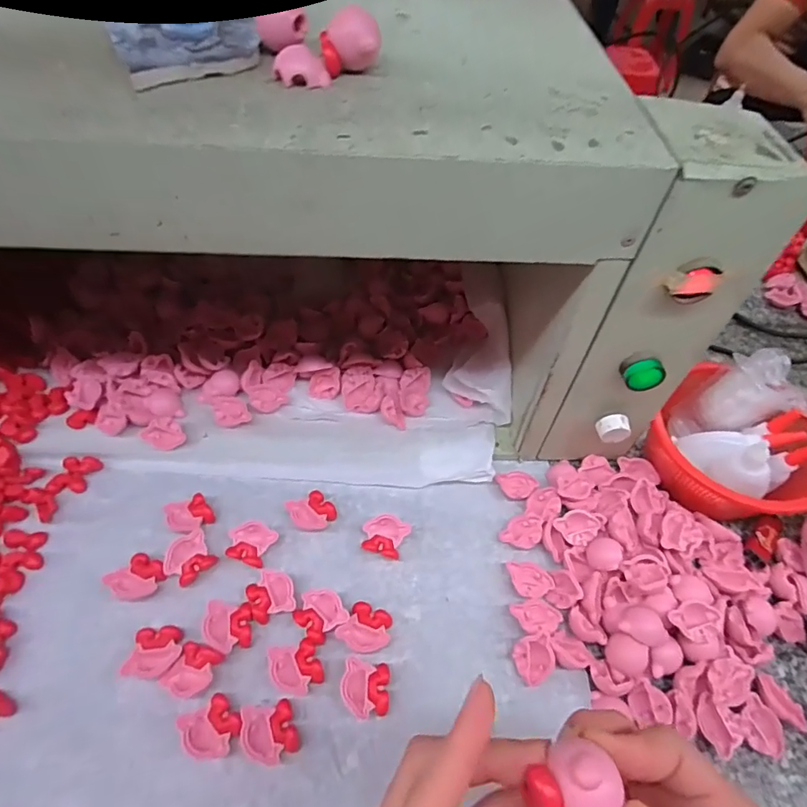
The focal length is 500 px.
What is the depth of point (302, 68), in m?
0.266
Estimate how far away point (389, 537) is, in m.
0.407
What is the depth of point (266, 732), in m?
0.321
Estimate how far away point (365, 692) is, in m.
0.339
